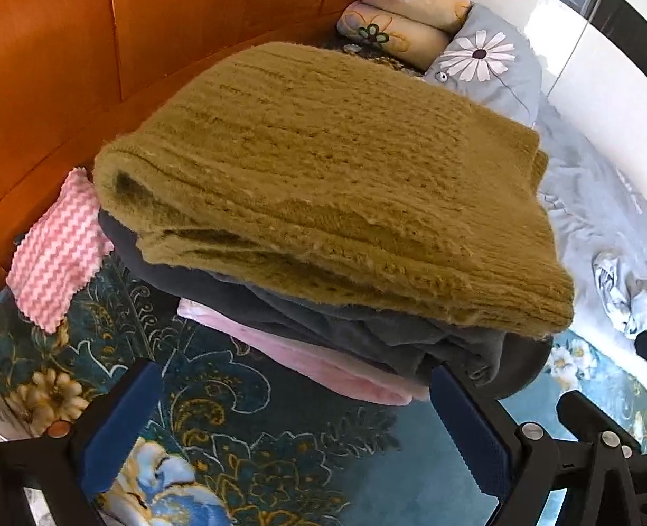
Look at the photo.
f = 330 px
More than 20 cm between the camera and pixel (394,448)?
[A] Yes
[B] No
[A] Yes
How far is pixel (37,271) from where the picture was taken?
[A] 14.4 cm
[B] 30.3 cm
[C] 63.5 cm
[B] 30.3 cm
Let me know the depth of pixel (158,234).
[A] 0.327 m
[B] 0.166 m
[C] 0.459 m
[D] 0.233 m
[B] 0.166 m
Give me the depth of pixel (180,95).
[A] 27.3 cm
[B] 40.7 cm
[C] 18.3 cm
[C] 18.3 cm
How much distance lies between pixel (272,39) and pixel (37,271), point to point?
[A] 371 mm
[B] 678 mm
[B] 678 mm
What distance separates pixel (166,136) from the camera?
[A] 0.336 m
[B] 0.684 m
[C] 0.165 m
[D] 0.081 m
[C] 0.165 m
